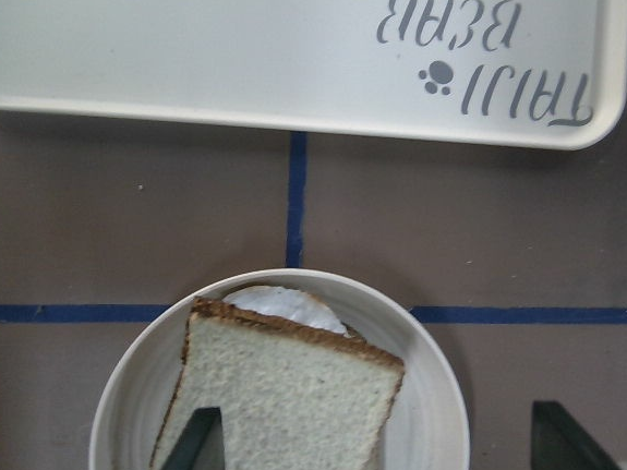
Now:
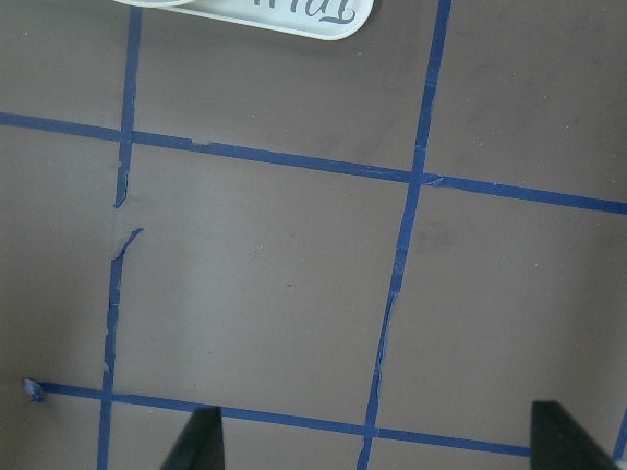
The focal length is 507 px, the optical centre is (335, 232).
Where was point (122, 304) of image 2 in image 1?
out of view
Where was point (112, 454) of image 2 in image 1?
out of view
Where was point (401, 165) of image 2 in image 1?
out of view
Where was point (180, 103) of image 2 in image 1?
[369, 256]
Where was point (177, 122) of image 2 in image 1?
[366, 283]
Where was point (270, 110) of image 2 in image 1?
[493, 250]
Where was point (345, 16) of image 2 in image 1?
[580, 116]
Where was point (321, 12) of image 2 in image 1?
[549, 114]
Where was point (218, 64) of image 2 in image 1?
[418, 197]
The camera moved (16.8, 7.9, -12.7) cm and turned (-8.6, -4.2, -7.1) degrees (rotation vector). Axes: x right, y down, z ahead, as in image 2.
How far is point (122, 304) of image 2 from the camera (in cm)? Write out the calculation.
Match in image 1: out of view, so can't triangulate
Estimated depth ≈ 44.5 cm
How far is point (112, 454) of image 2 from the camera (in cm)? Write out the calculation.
Match in image 1: out of view, so can't triangulate
Estimated depth ≈ 47.5 cm
